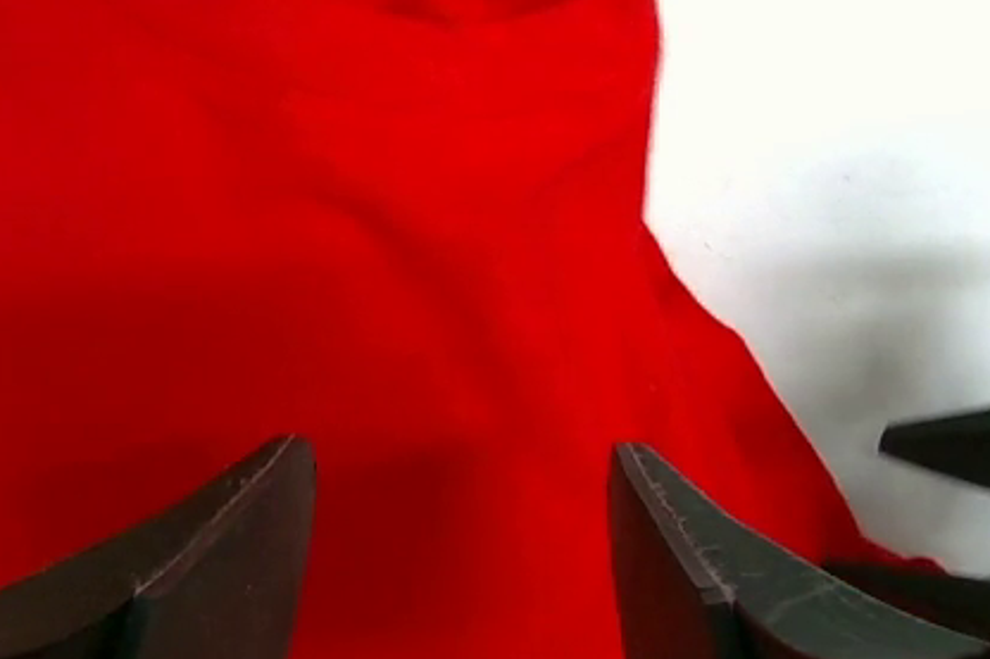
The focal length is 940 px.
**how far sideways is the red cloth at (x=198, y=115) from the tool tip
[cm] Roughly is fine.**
5 to the left

